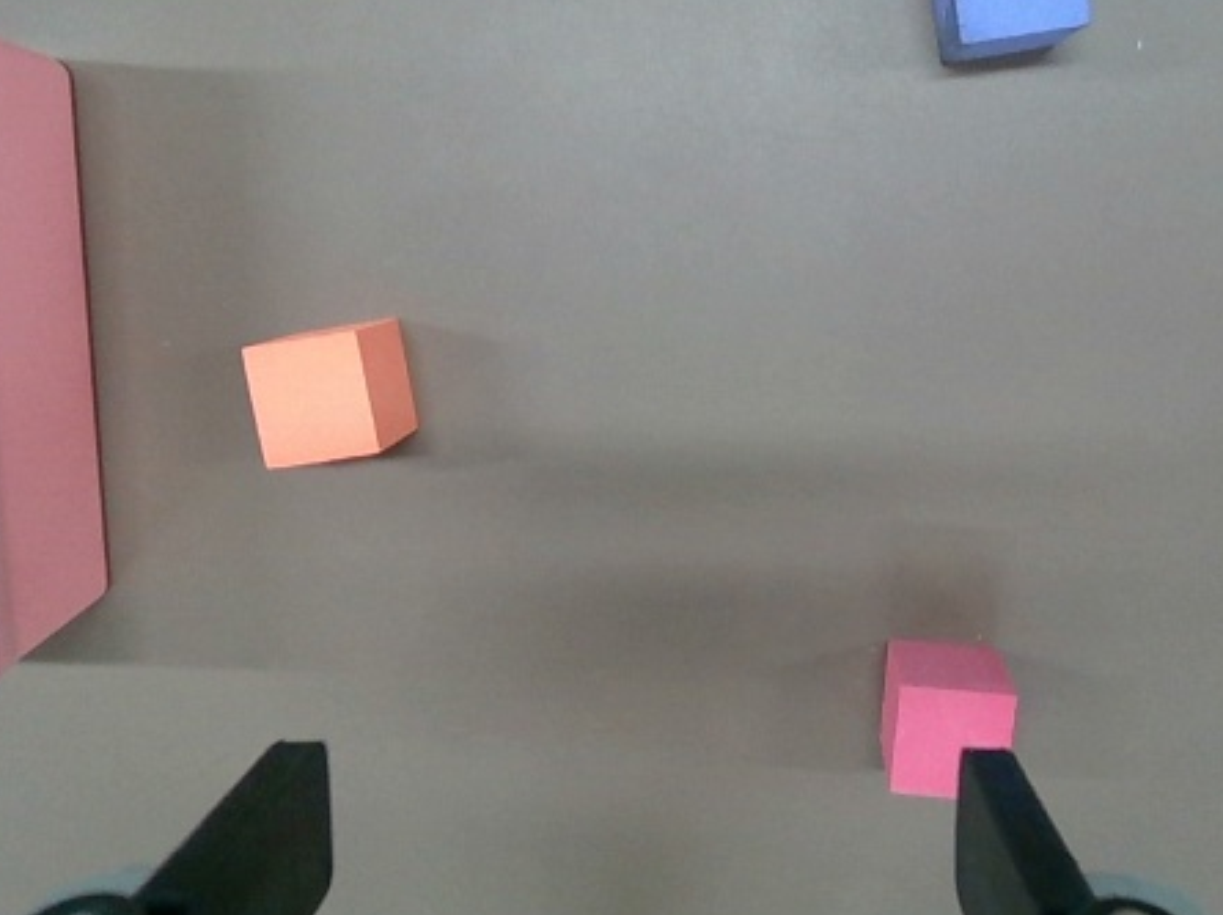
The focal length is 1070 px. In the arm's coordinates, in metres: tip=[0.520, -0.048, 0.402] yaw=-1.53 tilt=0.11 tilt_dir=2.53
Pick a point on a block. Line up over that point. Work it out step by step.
Block: pixel (331, 391)
Going straight down, the gripper lands at: (747, 351)
Offset right in the image ~ -0.202 m
Offset up in the image ~ -0.009 m
Image right, in the arm's axes = (cos(yaw), sin(yaw)) = (cos(-1.53), sin(-1.53)) = (0.041, -0.999)
Image up, in the arm's axes = (-sin(yaw), cos(yaw)) = (0.999, 0.041)
Move = offset right * image right + offset up * image up = -0.202 * (0.041, -0.999) + (-0.009) * (0.999, 0.041) = (-0.017, 0.201) m
Goal = tip + move = (0.520, -0.048) + (-0.017, 0.201) = (0.503, 0.153) m
Length of the move = sqrt((-0.017)**2 + 0.201**2) = 0.202 m
Lined up before the move (within 0.02 m)? 0.202 >= 0.02, so no
